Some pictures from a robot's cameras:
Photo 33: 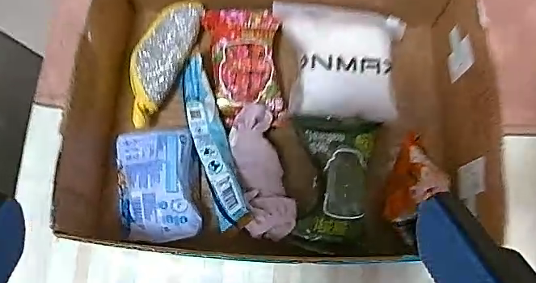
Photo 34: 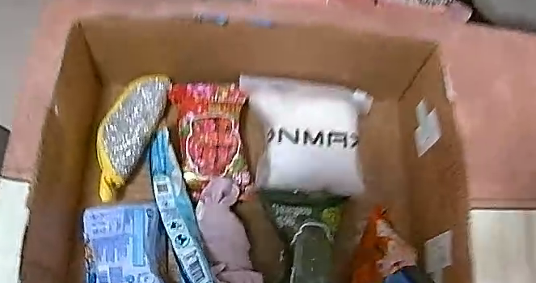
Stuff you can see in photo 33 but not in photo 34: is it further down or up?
down
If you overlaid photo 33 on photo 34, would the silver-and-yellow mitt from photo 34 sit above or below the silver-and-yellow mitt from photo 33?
below
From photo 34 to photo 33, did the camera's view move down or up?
down
